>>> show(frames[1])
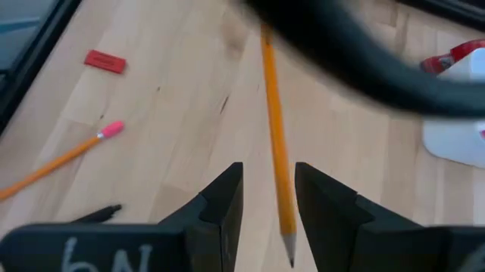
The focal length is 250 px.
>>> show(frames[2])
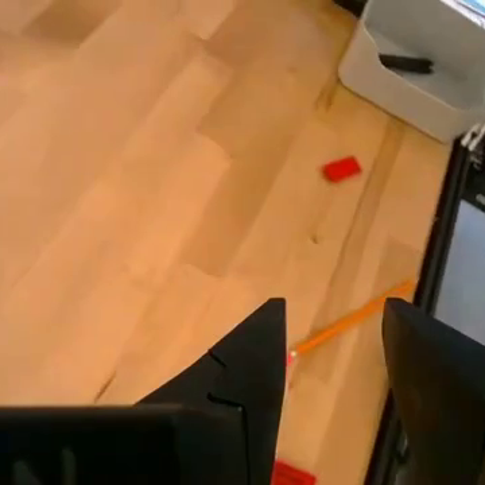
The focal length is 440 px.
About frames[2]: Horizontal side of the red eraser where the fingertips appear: left
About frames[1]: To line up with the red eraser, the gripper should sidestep left.
